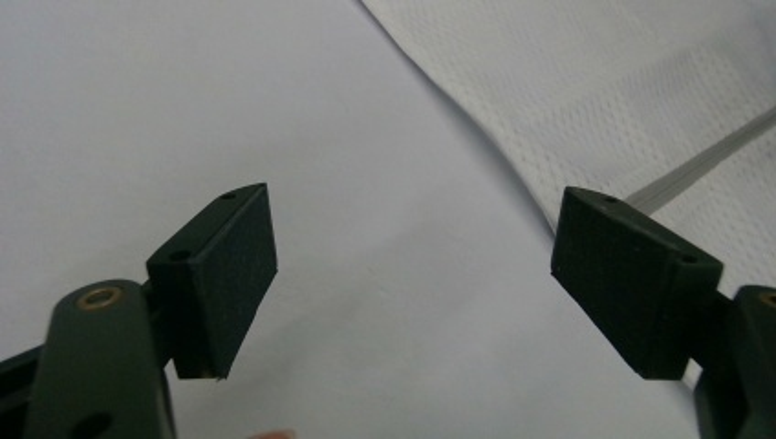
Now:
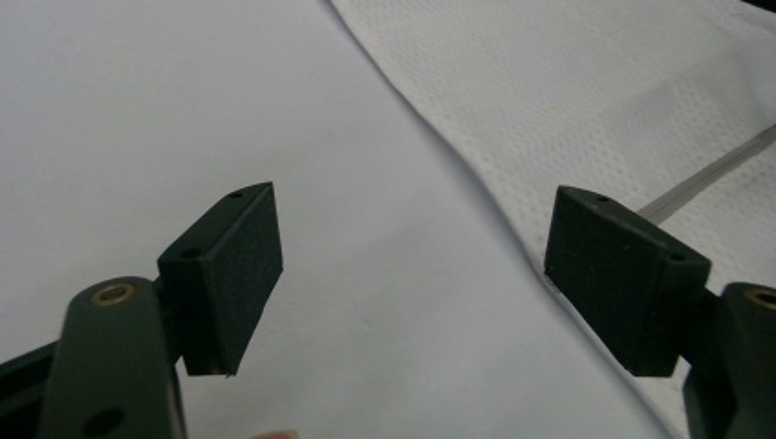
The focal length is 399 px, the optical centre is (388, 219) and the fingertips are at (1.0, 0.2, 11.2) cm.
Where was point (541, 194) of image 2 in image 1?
[560, 160]
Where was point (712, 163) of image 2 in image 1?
[735, 132]
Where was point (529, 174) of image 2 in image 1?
[547, 140]
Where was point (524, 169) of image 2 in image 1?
[541, 135]
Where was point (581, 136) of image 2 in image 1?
[598, 103]
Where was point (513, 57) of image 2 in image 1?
[527, 25]
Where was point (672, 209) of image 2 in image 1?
[694, 177]
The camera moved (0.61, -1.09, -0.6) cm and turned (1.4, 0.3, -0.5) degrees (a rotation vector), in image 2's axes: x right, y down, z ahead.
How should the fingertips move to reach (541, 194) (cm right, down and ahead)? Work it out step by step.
Same point in image 1: (560, 160)
Lens distortion: small
With the camera's turn undone = (560, 160) rotated by (-1.4, -0.3, 0.5) degrees = (557, 172)
Parallax in y = 172 − 194 = -22 px
Pixels from centre = 172 − 219 = -47 px
Depth = (focal length × move down − pixels from centre × move ahead) ÷ parallax = (399 × (-1.09) − (-47) × (-0.6)) ÷ (-22) = (-434.91 − 28.2) ÷ (-22) = -463.11 ÷ (-22) = 21.1 cm
Right of the camera = (x − centre x) × depth ÷ focal length = (541 − 388) × 21.1 ÷ 399 = 8.1 cm
Down from the camera = (y − centre y) × depth ÷ focal length = (194 − 219) × 21.1 ÷ 399 = -1.3 cm
From the fingertips = (right, down, depth) − fingertips = (8.1, -1.3, 21.1) − (1.0, 0.2, 11.2) = (7.1, -1.5, 9.9) cm
Between the fingers? no
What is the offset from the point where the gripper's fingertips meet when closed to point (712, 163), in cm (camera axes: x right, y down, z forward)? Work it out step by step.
Same point in image 1: (735, 132)
Lens distortion: small
With the camera's turn undone = (735, 132) rotated by (-1.4, -0.3, 0.5) degrees = (730, 146)
Parallax in x = 730 − 712 = 18 px
Pixels from centre = 730 − 388 = 342 px
Depth = (focal length × move right − pixels from centre × move ahead) ÷ parallax = (399 × 0.61 − 342 × (-0.6)) ÷ 18 = (243.39 − (-205.2)) ÷ 18 = 448.59 ÷ 18 = 24.9 cm
Right of the camera ≈ 20.5 cm
Down from the camera ≈ -3.6 cm
From the fingertips = (right, down, depth) − fingertips = (20.5, -3.6, 24.9) − (1.0, 0.2, 11.2) = (19.5, -3.8, 13.7) cm
Between the fingers? no
